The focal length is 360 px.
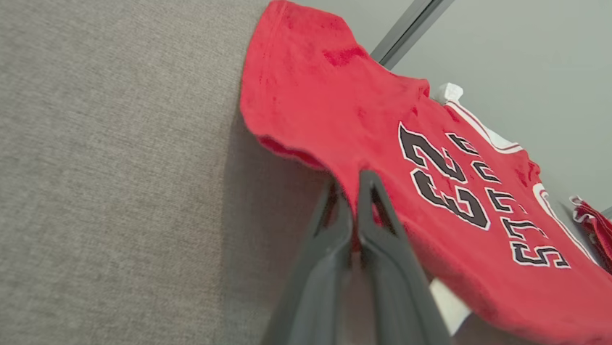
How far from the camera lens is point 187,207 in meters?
0.171

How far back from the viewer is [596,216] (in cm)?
44.0

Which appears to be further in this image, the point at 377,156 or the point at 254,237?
the point at 377,156

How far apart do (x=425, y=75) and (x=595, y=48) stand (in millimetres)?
399

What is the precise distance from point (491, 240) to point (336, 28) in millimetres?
235

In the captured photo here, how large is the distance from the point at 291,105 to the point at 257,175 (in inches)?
2.41

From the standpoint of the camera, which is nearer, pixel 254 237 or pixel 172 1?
pixel 254 237

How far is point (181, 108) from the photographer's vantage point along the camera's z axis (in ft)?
0.663

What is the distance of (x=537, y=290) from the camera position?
0.233 metres

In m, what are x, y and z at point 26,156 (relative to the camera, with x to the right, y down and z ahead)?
(-0.106, -0.006, 0.151)

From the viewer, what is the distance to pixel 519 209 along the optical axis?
33.0 centimetres

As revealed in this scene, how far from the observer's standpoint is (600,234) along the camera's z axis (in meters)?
0.429

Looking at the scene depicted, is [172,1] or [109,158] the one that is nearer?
[109,158]

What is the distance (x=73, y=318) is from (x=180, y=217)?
5.2 cm

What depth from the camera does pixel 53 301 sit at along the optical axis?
5.12 inches

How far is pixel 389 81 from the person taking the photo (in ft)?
1.160

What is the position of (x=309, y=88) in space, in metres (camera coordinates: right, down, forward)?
(0.003, -0.063, 0.267)
